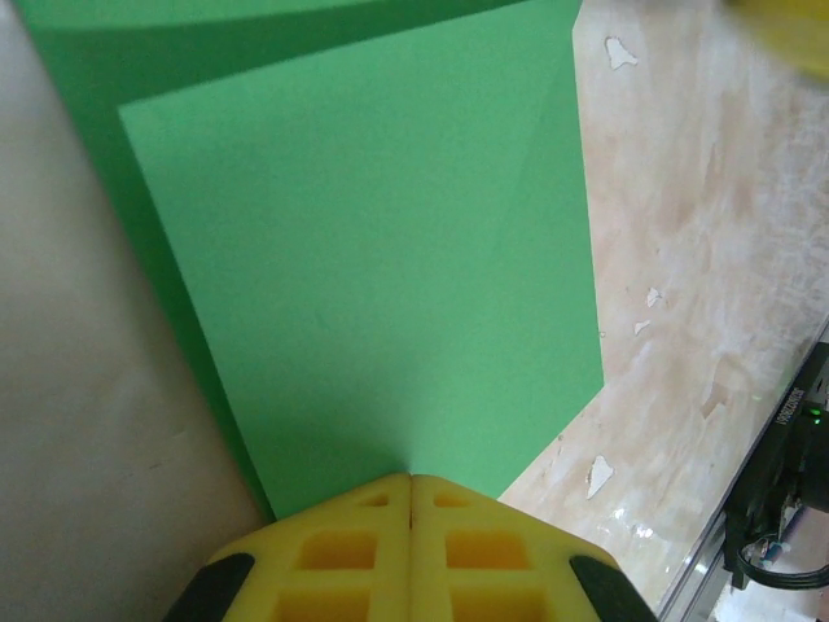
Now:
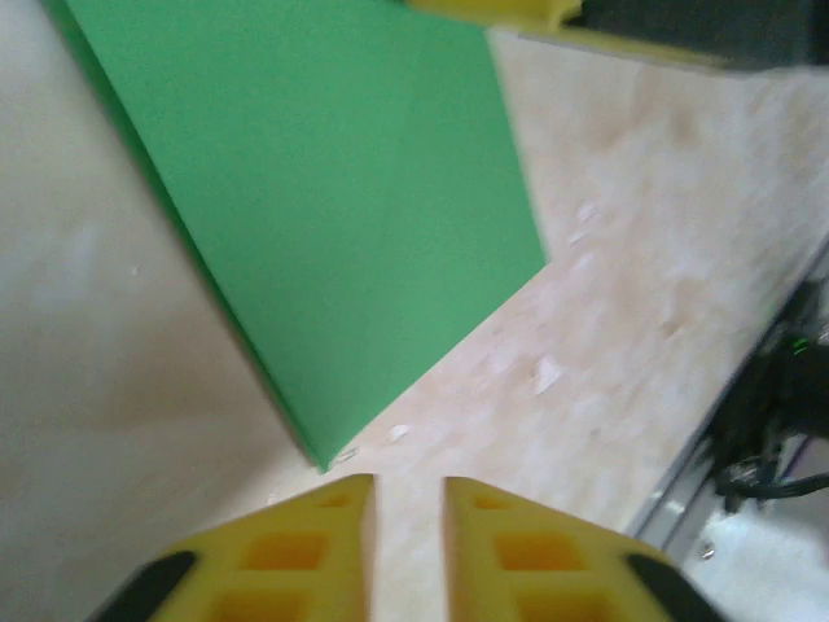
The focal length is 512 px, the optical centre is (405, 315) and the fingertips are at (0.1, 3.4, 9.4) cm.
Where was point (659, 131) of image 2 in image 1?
[724, 204]
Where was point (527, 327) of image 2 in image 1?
[588, 428]
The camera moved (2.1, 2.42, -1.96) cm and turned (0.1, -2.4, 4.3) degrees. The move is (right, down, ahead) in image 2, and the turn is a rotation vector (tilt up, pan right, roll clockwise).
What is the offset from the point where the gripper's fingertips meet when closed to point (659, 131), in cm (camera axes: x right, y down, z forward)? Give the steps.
Match in image 1: (724, 204)
Lens distortion: small
Without the rotation = (724, 204) rotated by (-0.1, 2.4, -4.3) degrees = (745, 177)
Disparity in x = 745 − 659 = 86 px
Pixels from centre = 745 − 405 = 340 px
Depth = (focal length × move right − pixels from centre × move ahead) / disparity = (512 × 2.1 − 340 × (-1.96)) / 86 = (1075.2 − (-666.4)) / 86 = 1741.6 / 86 = 20.3 cm
Right of the camera ≈ 10.2 cm
Down from the camera ≈ -7.4 cm
Offset = (right, down, depth) − fingertips = (10.2, -7.4, 20.3) − (0.1, 3.4, 9.4) = (10.1, -10.8, 10.9) cm
Between the fingers? no
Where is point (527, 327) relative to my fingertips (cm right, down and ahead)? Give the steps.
Match in image 1: (588, 428)
Lens distortion: small
Without the rotation = (588, 428) rotated by (-0.1, 2.4, -4.3) degrees = (621, 416)
Disparity in x = 621 − 527 = 94 px
Pixels from centre = 621 − 405 = 216 px
Depth = (focal length × move right − pixels from centre × move ahead) / disparity = (512 × 2.1 − 216 × (-1.96)) / 94 = (1075.2 − (-423.36)) / 94 = 1498.56 / 94 = 15.9 cm
Right of the camera = (x − centre x) × depth / focal length = (527 − 405) × 15.9 / 512 = 3.8 cm
Down from the camera = (y − centre y) × depth / focal length = (327 − 315) × 15.9 / 512 = 0.4 cm
Offset = (right, down, depth) − fingertips = (3.8, 0.4, 15.9) − (0.1, 3.4, 9.4) = (3.7, -3.0, 6.5) cm
Between the fingers? no
